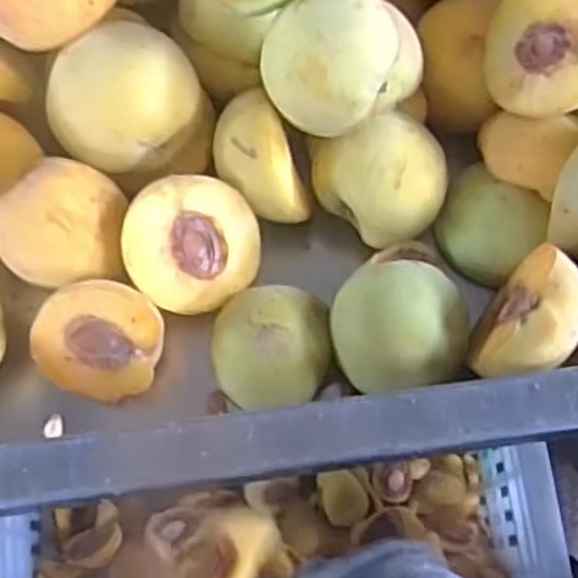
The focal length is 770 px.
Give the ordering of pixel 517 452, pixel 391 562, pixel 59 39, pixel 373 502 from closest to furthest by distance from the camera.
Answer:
1. pixel 391 562
2. pixel 59 39
3. pixel 517 452
4. pixel 373 502

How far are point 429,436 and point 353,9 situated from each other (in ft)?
0.586

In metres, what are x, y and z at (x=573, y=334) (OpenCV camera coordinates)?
(0.120, 0.019, 0.319)

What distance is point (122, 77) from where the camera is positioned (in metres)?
0.348

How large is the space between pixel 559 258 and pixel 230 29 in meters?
0.183

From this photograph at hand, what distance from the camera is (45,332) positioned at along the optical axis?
34.5 cm

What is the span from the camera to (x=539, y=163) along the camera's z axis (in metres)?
0.356

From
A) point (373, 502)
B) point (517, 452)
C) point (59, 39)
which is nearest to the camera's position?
point (59, 39)

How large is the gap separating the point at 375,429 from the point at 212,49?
19.7 centimetres

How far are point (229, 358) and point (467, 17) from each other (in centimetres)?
19.8

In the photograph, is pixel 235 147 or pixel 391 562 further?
pixel 235 147

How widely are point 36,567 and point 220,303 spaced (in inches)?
10.84

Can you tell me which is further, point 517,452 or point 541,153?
point 517,452

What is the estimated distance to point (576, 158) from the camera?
33.7 centimetres

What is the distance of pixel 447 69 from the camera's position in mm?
374

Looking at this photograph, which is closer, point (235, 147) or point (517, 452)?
point (235, 147)

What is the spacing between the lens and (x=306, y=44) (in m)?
0.324

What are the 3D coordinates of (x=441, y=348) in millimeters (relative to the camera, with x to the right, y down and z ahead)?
(67, 26, 333)

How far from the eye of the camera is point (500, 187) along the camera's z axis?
364 mm

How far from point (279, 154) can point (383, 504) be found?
11.67 inches

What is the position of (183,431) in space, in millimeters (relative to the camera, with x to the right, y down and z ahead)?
(-43, 58, 311)

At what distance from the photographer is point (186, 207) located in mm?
353

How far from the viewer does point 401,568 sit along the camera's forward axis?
12.18 inches
